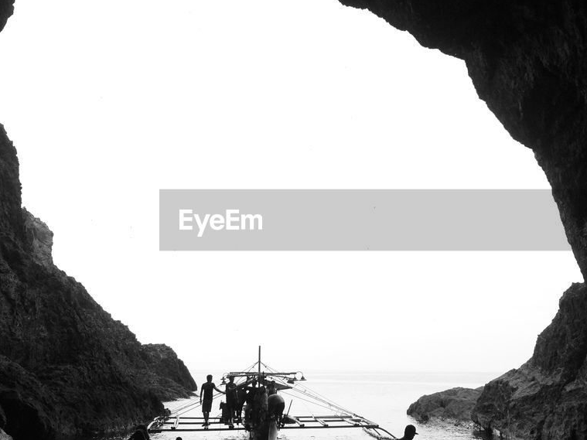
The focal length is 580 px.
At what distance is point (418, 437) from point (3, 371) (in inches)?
875

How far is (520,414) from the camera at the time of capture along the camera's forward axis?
97.0 ft

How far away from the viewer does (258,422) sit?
2475 cm

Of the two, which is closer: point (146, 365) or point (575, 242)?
point (575, 242)

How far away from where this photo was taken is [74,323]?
39.2 meters

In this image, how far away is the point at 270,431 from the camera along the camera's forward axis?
23647 millimetres

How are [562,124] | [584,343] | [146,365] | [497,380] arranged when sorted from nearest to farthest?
[562,124], [584,343], [497,380], [146,365]

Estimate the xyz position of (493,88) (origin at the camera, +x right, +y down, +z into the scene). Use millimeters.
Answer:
(5672, -3719, 16156)

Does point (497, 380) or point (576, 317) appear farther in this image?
point (497, 380)

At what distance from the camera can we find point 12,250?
129 ft

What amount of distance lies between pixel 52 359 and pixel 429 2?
32288 mm

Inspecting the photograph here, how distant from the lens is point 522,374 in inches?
1327

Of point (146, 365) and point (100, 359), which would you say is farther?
point (146, 365)

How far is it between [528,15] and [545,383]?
74.6ft

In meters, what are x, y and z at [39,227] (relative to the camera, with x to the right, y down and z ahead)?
(-24.23, 0.74, 55.76)

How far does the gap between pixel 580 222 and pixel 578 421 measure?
41.4ft

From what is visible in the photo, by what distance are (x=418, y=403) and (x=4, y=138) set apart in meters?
39.4

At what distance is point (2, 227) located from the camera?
4008 centimetres

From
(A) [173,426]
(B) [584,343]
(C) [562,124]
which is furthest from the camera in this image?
(B) [584,343]

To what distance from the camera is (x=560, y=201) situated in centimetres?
1628

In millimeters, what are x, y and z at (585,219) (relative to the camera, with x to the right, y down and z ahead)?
(7762, -21, 15097)

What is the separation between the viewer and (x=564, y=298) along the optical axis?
3228cm

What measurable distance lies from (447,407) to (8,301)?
31.6 meters
